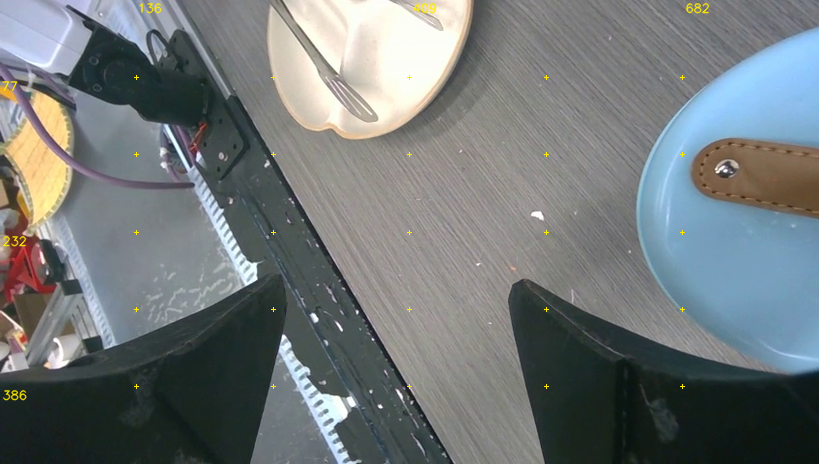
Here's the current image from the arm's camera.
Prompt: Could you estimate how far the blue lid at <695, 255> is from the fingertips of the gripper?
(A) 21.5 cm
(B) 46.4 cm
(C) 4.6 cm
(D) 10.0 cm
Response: D

